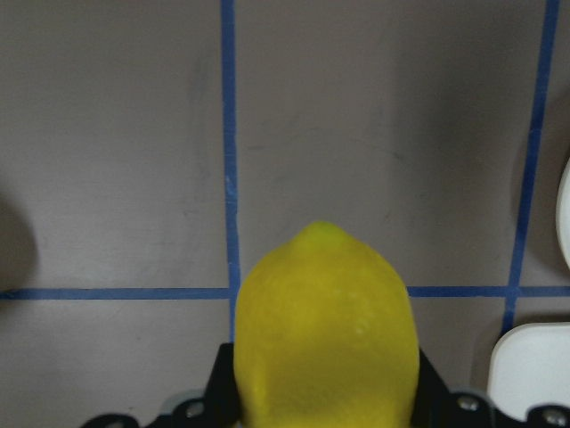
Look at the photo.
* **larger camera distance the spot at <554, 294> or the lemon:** spot at <554, 294>
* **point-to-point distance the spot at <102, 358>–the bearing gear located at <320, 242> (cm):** Not in frame.
